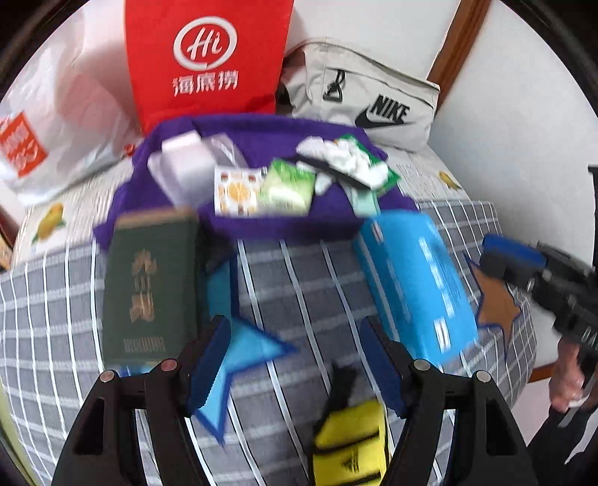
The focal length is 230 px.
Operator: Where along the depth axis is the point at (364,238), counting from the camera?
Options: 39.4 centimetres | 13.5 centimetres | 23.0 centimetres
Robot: 23.0 centimetres
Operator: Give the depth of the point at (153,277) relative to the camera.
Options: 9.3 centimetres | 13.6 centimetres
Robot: 13.6 centimetres
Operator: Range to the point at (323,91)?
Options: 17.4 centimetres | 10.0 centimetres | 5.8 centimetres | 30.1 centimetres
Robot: 30.1 centimetres
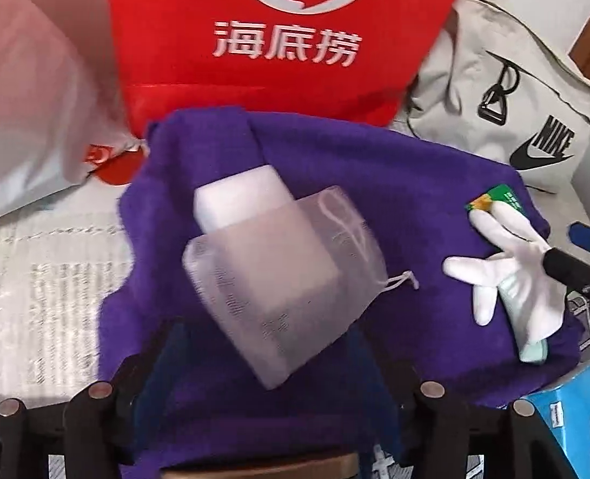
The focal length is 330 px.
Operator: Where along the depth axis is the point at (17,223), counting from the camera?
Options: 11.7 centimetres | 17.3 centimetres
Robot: 17.3 centimetres
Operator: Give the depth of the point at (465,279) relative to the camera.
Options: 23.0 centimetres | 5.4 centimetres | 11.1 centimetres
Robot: 23.0 centimetres
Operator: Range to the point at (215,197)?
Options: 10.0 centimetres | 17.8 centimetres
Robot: 17.8 centimetres
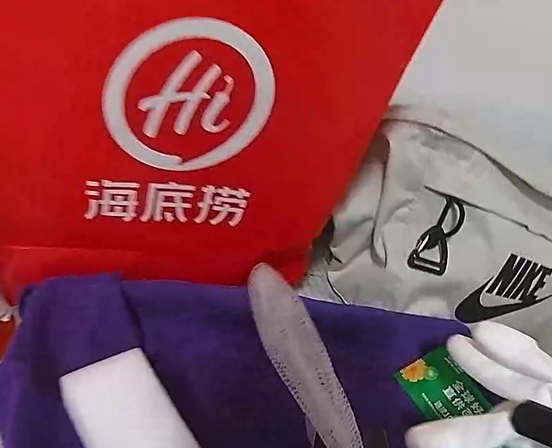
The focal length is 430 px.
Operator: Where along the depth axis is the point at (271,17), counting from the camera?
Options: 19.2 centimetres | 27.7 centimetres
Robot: 19.2 centimetres
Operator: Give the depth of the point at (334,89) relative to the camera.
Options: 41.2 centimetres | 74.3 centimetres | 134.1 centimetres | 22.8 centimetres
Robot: 22.8 centimetres
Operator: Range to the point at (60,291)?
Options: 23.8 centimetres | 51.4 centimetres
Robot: 23.8 centimetres
